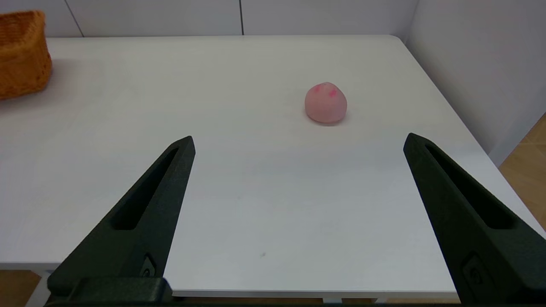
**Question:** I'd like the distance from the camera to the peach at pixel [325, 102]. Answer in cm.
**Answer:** Somewhere near 38.0cm.

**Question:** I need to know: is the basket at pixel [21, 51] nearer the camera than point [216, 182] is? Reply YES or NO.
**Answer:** NO

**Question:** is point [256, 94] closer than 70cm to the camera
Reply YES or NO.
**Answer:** YES

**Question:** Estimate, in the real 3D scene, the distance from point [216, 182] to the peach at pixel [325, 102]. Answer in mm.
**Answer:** The distance is about 182mm.

